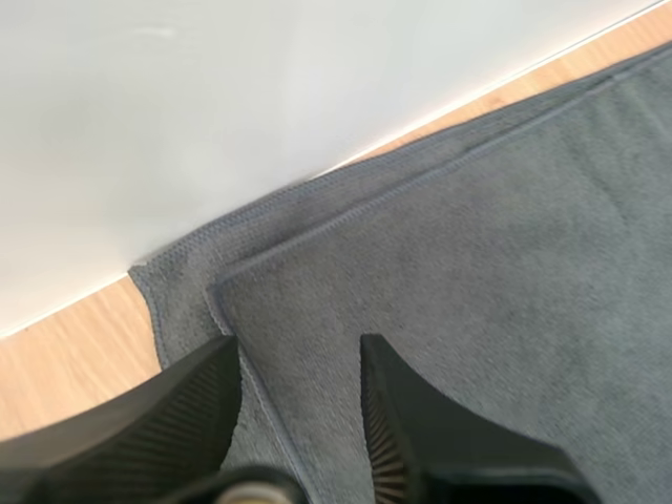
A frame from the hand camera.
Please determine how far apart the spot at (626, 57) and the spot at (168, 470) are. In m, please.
~0.268 m

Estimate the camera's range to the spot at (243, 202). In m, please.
~0.170 m

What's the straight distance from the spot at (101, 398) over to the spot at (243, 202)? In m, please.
~0.092 m

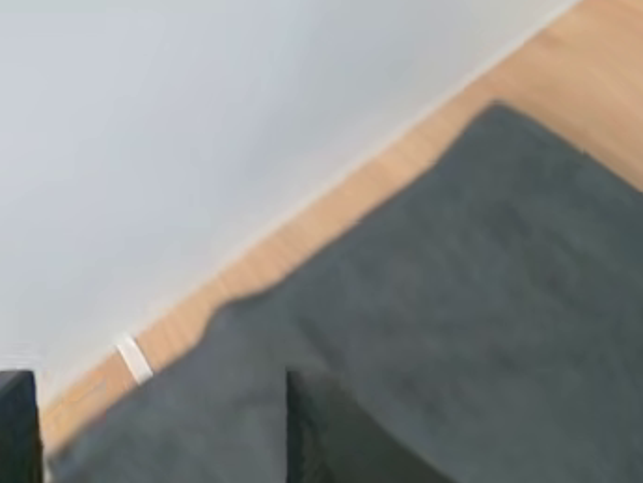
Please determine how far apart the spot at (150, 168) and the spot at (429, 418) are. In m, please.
~0.196 m

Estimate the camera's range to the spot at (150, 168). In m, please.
~0.392 m

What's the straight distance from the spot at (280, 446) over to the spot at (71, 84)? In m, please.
~0.207 m

